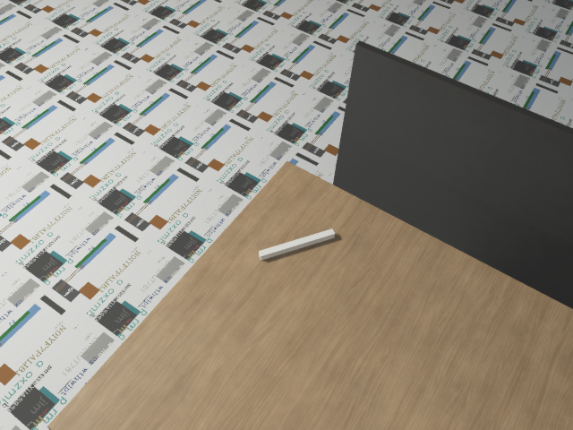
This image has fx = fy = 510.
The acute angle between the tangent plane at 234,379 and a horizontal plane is 0 deg.
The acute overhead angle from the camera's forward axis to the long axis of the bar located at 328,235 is 67 deg.
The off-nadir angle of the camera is 36 deg.
